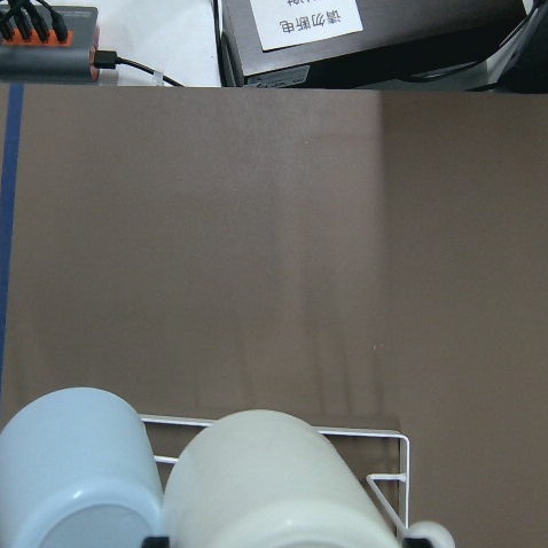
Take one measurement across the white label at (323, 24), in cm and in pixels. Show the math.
Actual size ≈ 8.2 cm
Opposite edges: (256, 24), (361, 24)
Apparent size = 361 - 256 = 105 px
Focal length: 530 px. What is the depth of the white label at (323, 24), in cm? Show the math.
Distance from the camera = focal length × actual size / apparent size = 530 × 8.2 / 105 = 41.4 cm
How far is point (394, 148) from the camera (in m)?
0.363
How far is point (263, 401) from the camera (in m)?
0.346
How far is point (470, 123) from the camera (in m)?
0.366
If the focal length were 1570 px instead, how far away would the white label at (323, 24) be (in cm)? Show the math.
Distance from the camera = focal length × actual size / apparent size = 1570 × 8.2 / 105 = 122.6 cm
